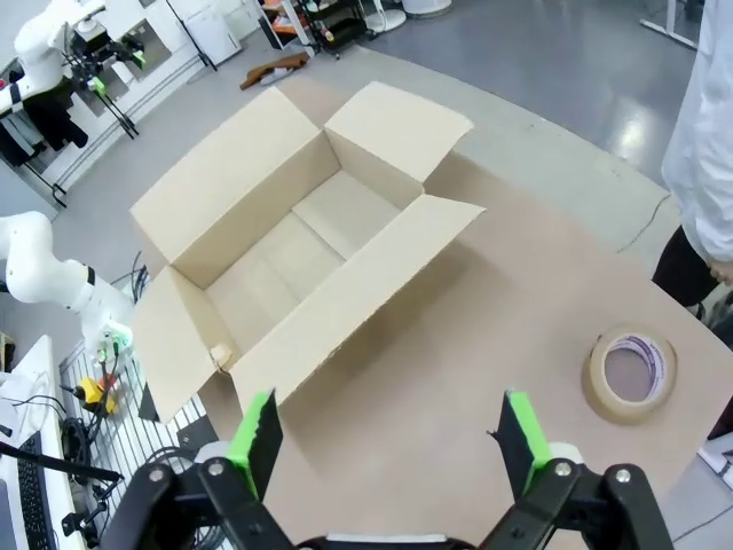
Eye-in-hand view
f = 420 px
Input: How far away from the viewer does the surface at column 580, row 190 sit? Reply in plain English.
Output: The depth of the surface at column 580, row 190 is 145.9 centimeters.
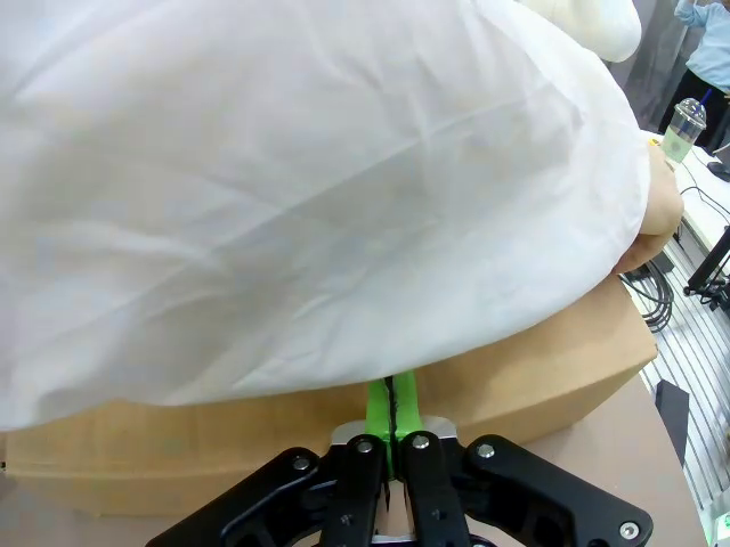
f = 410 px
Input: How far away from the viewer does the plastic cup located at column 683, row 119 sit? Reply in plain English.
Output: The depth of the plastic cup located at column 683, row 119 is 67.5 centimeters.
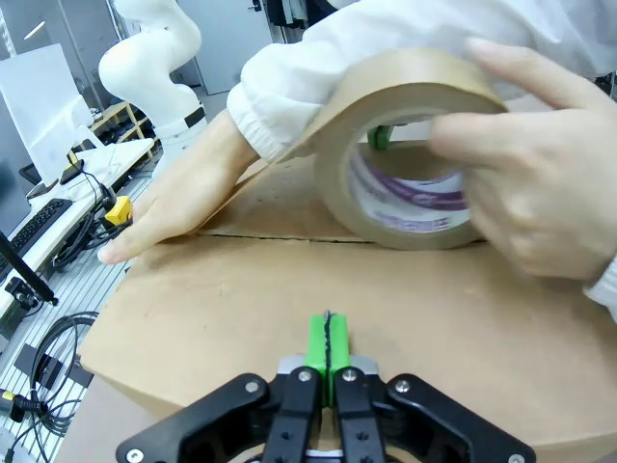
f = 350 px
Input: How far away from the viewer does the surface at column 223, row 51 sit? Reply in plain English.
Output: The depth of the surface at column 223, row 51 is 330.2 centimeters.
